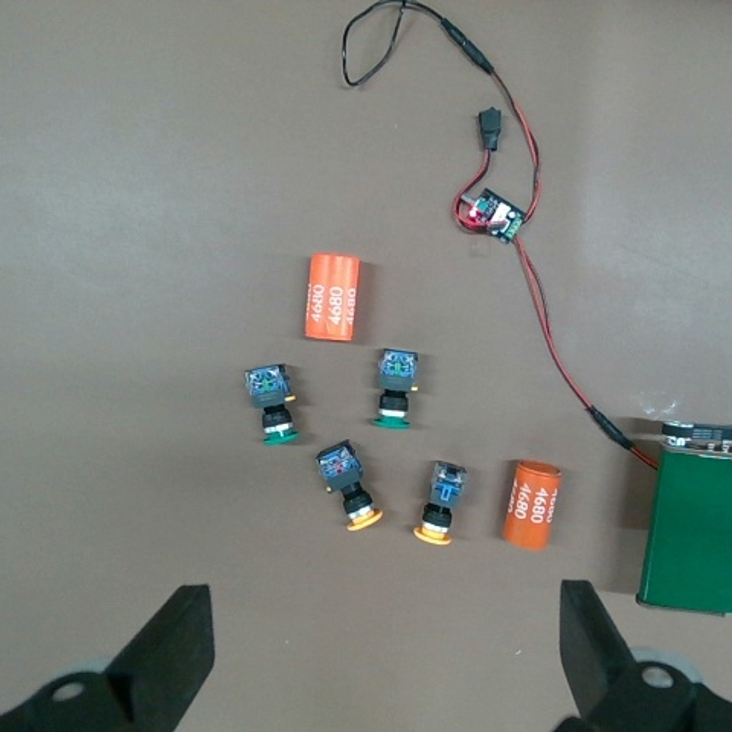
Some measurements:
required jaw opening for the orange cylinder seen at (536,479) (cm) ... 4.4
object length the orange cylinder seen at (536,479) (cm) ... 8.5
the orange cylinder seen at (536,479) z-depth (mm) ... 576
